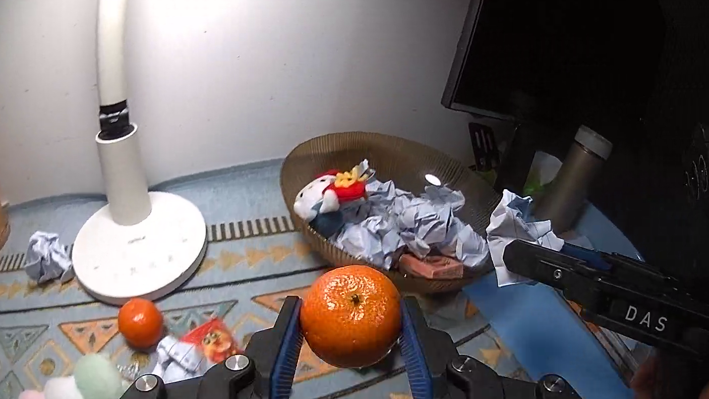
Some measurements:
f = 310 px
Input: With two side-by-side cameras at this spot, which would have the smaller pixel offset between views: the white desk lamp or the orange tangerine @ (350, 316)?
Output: the white desk lamp
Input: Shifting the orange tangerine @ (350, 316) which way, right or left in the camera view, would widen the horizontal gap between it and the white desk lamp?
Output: right
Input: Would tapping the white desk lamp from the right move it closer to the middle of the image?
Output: no
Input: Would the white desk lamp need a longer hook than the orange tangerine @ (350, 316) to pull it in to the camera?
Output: yes
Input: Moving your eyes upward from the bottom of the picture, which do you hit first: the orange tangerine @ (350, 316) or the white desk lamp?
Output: the orange tangerine
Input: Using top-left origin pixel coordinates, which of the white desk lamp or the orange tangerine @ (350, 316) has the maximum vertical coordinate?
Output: the orange tangerine
